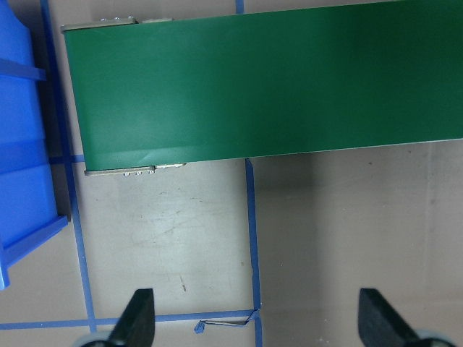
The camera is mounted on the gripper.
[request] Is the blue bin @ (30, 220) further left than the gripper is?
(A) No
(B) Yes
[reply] B
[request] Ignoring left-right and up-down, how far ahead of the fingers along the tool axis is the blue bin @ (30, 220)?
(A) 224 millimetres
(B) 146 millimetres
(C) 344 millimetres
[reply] A
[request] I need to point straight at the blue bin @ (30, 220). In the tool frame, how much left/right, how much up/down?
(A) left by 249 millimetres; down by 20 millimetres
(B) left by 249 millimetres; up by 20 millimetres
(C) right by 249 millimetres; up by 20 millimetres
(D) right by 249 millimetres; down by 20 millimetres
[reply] A
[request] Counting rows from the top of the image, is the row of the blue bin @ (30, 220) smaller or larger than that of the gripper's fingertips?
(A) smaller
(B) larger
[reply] A
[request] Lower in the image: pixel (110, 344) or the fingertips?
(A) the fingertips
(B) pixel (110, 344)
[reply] B
